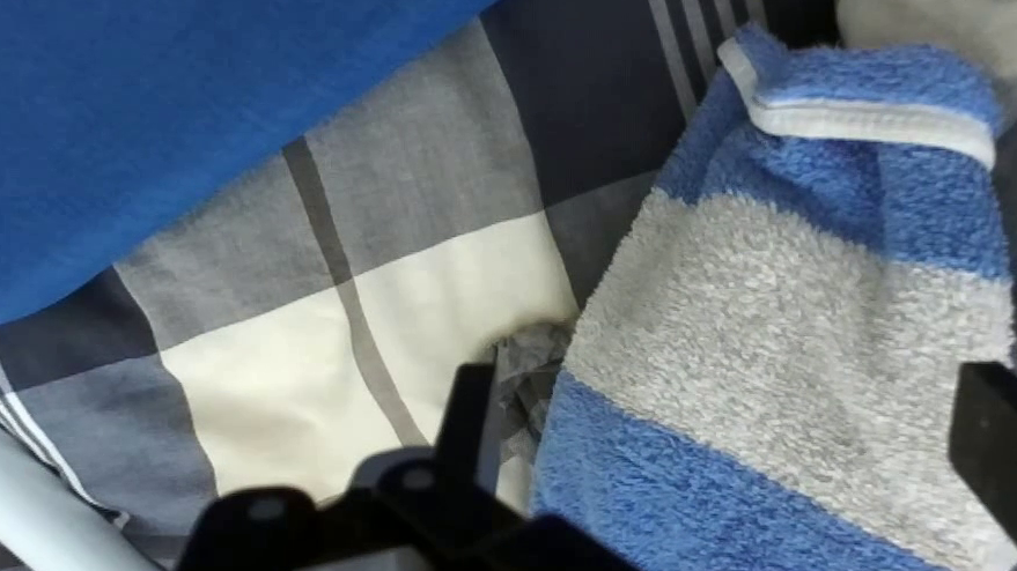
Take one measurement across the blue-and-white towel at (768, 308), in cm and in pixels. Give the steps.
Actual size ≈ 12.3 cm
Endpoints: (588, 300), (1010, 319)
Size in pixels = sqrt((1010 - 588)^2 + (319 - 300)^2) = 422 px
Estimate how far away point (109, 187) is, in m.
0.257
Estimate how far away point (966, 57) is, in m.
0.202
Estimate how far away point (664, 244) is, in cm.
26.3
